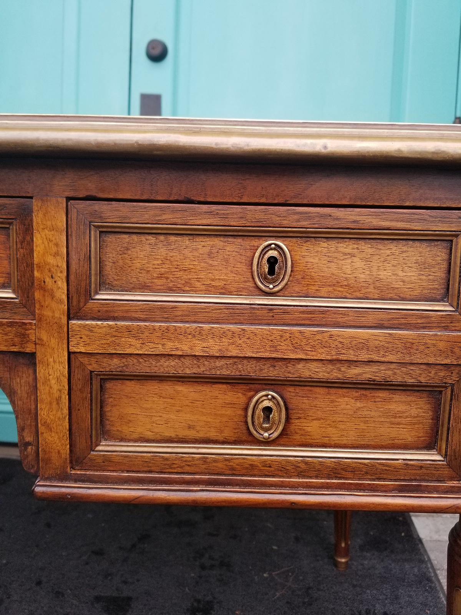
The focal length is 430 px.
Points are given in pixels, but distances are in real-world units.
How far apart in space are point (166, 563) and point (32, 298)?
0.62 m

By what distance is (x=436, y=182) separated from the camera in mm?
429

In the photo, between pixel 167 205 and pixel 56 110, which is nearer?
pixel 167 205

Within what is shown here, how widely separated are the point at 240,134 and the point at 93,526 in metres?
0.88

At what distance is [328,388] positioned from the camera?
0.46 metres

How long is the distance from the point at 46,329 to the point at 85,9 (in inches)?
35.1

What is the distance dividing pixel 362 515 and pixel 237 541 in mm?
328

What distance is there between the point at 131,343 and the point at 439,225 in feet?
1.12

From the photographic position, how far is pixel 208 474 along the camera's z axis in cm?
47

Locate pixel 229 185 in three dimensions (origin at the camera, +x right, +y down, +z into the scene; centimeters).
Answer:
(0, -12, 43)

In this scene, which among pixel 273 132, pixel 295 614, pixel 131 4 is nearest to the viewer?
pixel 273 132

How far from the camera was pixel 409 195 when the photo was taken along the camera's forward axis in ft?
1.42

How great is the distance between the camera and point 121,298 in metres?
0.45

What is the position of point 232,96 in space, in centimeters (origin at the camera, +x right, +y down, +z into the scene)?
(0, -49, 98)

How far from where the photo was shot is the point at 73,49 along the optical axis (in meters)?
0.98

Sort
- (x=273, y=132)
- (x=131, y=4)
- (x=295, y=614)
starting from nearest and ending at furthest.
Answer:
1. (x=273, y=132)
2. (x=295, y=614)
3. (x=131, y=4)

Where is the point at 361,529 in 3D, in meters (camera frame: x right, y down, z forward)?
(0.30, 0.50, 0.96)

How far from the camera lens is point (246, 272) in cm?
45

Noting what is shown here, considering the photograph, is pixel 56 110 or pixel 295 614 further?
pixel 56 110

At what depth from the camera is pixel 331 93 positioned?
0.97m

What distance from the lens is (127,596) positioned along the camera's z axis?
732 mm

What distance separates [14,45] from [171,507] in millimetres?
1150
